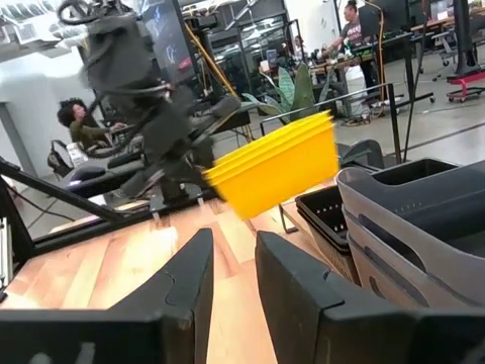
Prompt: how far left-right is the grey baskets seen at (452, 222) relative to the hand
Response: 17.4 centimetres right

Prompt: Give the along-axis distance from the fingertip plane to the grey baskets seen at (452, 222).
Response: 12.6 centimetres

